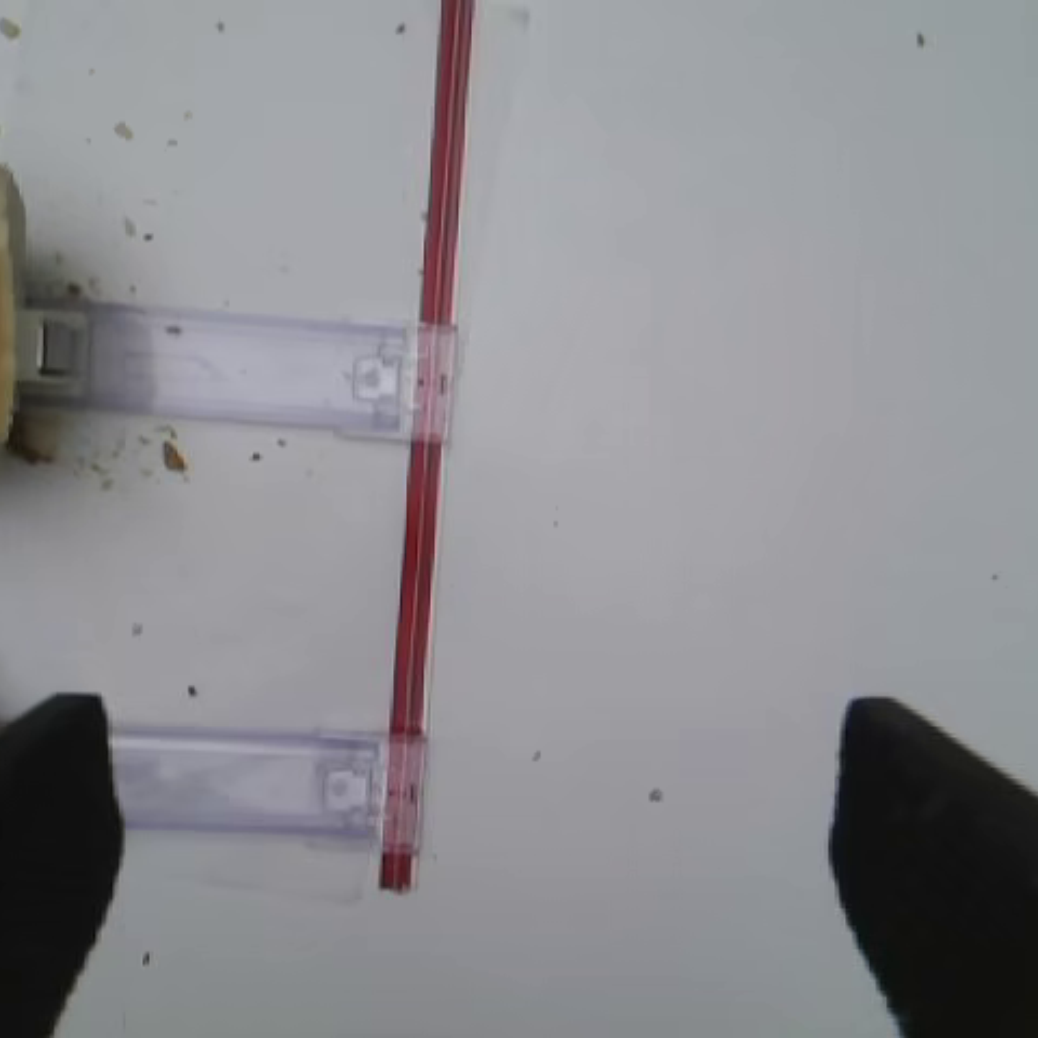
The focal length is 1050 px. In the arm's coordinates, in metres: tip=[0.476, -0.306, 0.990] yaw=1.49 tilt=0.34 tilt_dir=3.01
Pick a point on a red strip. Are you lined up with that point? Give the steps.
Red strip: at (455, 42)
Going straight down, the gripper lands at: (457, 556)
Error right in the image ~ -0.001 m
Error up in the image ~ 0.166 m
Image right, in the arm's axes = (cos(yaw), sin(yaw)) = (cos(1.49), sin(1.49)) = (0.081, 0.997)
Image up, in the arm's axes = (-sin(yaw), cos(yaw)) = (-0.997, 0.081)
Move = error right * image right + error up * image up = -0.001 * (0.081, 0.997) + 0.166 * (-0.997, 0.081) = (-0.166, 0.012) m
New position = tip + move = (0.476, -0.306) + (-0.166, 0.012) = (0.310, -0.294) m
Length of the move = sqrt((-0.166)**2 + 0.012**2) = 0.166 m
Lined up (within 0.02 m)? 0.166 >= 0.02, so no
